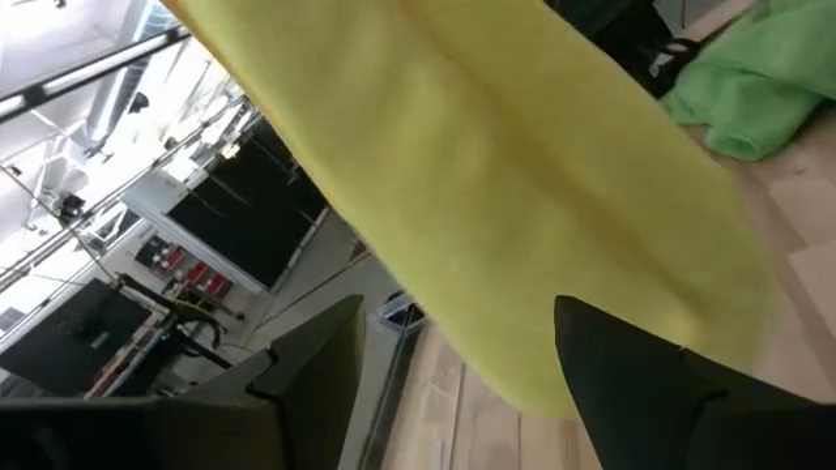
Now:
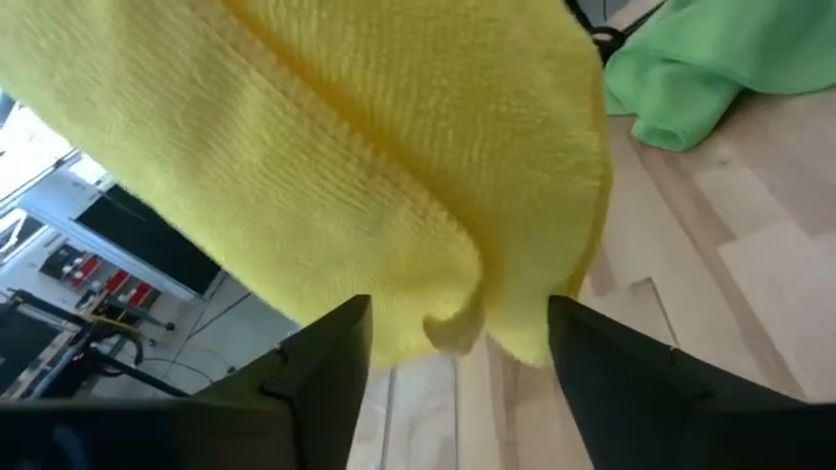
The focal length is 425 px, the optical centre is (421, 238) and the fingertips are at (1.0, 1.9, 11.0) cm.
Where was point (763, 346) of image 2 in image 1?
[829, 349]
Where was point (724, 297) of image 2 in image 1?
[791, 302]
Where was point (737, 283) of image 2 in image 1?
[805, 290]
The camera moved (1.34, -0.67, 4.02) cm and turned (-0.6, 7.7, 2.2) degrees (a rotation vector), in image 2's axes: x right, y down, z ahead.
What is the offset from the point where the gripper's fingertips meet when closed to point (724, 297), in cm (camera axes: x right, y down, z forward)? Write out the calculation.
Same point in image 1: (791, 302)
Lens distortion: small
Corrected for the turn = (791, 302) rotated by (0.6, -7.7, -2.2) degrees = (702, 280)
Parallax in x = 702 - 724 = -22 px
Pixels from centre = 702 - 421 = 281 px
Depth = (focal length * move right - pixels from centre * move ahead) / parallax = (425 * 1.34 - 281 * 4.02) / (-22) = (569.5 - 1129.62) / (-22) = -560.12 / (-22) = 25.5 cm
Right of the camera ≈ 18.4 cm
Down from the camera ≈ 3.6 cm
From the fingertips = (right, down, depth) - fingertips = (18.4, 3.6, 25.5) - (1.0, 1.9, 11.0) = (17.4, 1.7, 14.5) cm
Between the fingers? no
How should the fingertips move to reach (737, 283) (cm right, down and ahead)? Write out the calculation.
Same point in image 1: (805, 290)
Lens distortion: small
Corrected for the turn = (805, 290) rotated by (0.6, -7.7, -2.2) degrees = (713, 268)
Parallax in x = 713 - 737 = -24 px
Pixels from centre = 713 - 421 = 292 px
Depth = (focal length * move right - pixels from centre * move ahead) / parallax = (425 * 1.34 - 292 * 4.02) / (-24) = (569.5 - 1173.84) / (-24) = -604.34 / (-24) = 25.2 cm
Right of the camera ≈ 19.1 cm
Down from the camera ≈ 2.7 cm
From the fingertips = (right, down, depth) - fingertips = (19.1, 2.7, 25.2) - (1.0, 1.9, 11.0) = (18.1, 0.8, 14.2) cm
Between the fingers? no
